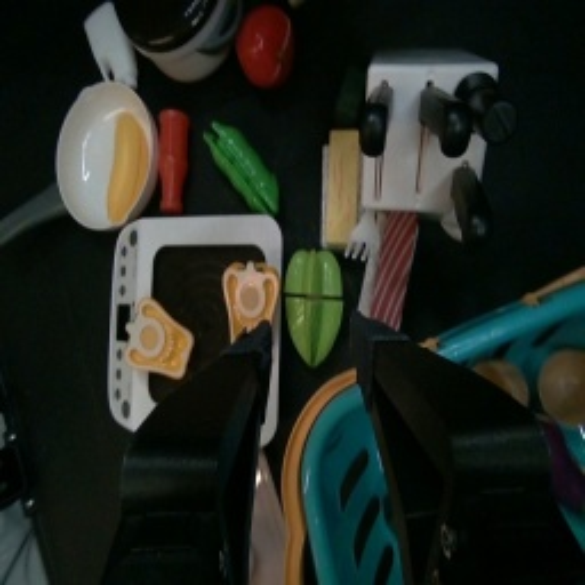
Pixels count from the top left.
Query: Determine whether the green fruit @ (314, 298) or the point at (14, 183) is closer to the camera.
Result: the green fruit @ (314, 298)
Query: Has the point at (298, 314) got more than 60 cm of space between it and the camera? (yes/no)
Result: no
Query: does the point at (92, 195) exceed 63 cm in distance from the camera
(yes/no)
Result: no
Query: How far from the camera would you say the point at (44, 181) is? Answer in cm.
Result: 40.1 cm
